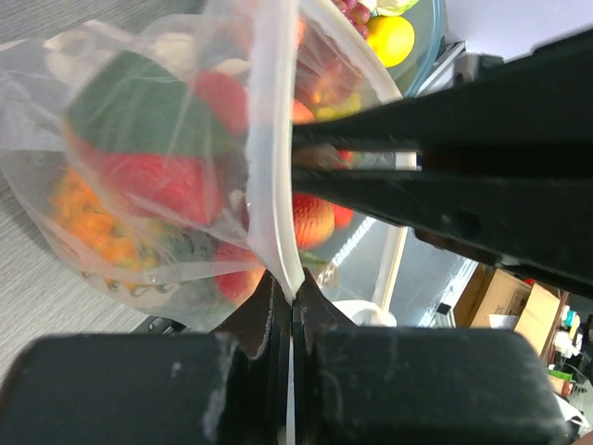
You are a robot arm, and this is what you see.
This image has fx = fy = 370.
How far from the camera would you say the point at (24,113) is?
It's about 0.243 m away.
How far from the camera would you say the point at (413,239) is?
It's about 0.726 m away.
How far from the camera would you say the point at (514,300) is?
It's about 1.295 m away.
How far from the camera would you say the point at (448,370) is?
It's about 0.032 m away.
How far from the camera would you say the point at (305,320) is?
It's about 0.087 m away.
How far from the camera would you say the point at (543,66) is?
It's about 0.080 m away.
